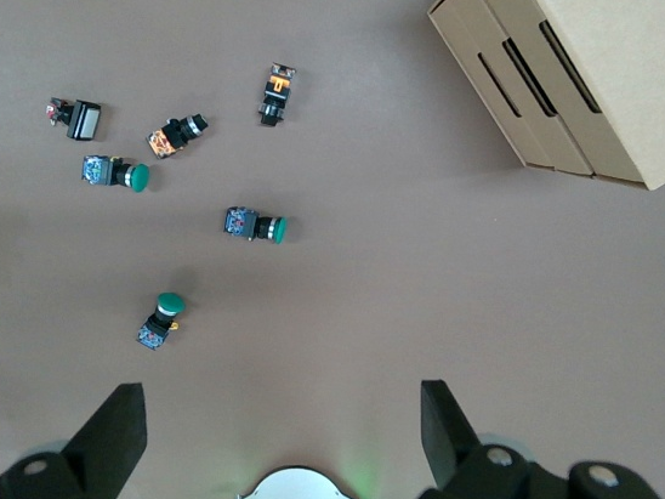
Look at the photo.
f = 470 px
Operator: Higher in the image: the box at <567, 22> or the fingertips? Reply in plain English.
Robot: The box at <567, 22> is higher in the image.
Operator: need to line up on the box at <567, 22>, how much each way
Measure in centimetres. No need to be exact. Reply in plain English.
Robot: 21 cm right and 19 cm up.
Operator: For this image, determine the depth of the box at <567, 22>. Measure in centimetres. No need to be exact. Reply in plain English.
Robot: That's 36 cm.
